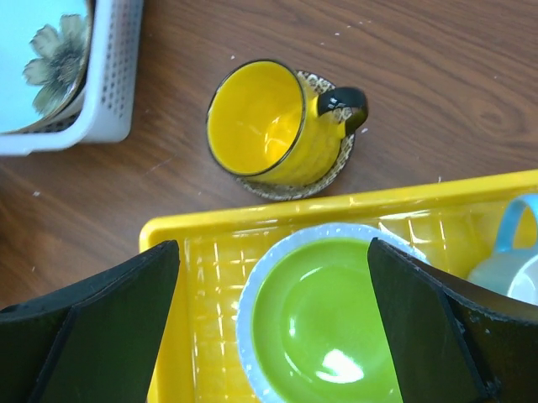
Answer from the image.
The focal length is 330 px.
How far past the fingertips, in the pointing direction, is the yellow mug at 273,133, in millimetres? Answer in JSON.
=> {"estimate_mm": 163}
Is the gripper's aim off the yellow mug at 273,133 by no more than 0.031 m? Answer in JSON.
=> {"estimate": false}
